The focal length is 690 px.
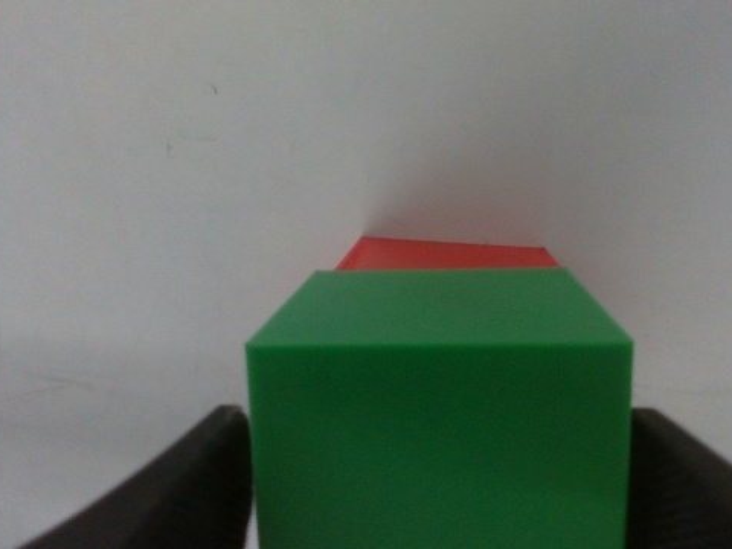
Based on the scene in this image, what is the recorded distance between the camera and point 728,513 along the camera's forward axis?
8.2 cm

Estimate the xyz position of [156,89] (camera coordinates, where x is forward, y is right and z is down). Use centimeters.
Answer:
(18.3, -5.5, -4.8)

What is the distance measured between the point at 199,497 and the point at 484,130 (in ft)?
0.386

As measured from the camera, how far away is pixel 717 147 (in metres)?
0.169

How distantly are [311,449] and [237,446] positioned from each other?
1.6 centimetres

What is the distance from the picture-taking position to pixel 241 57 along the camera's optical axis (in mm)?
179

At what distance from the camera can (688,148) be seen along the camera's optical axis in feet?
0.557

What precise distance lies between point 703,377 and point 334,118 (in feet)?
0.392

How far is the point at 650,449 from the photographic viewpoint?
101 mm

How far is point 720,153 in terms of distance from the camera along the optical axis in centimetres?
16.9

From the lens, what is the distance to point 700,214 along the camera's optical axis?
0.173 meters

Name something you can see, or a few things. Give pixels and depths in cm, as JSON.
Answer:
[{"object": "red cube", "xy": [447, 255], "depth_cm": 17.8}, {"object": "green cube", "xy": [439, 420], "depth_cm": 9.7}]

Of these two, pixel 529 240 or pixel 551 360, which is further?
pixel 529 240

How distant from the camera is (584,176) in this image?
0.174 metres

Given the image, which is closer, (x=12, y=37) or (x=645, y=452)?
(x=645, y=452)

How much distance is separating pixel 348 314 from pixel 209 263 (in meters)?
0.088

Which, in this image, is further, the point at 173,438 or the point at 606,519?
the point at 173,438

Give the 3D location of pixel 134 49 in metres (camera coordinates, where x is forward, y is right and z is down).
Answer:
(0.182, -0.060, -0.058)
